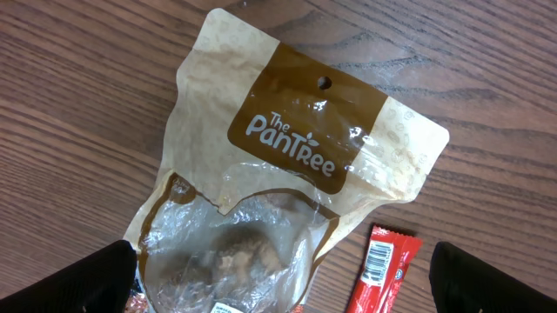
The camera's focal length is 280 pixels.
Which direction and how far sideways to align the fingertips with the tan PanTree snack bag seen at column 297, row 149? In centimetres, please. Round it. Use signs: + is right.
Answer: 1
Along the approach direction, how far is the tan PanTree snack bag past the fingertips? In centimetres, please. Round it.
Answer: 7
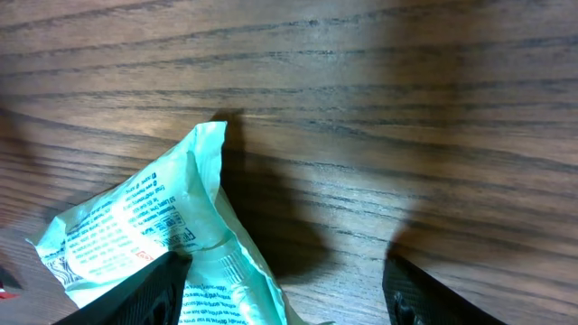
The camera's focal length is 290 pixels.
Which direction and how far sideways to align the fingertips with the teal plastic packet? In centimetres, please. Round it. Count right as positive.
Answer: -4
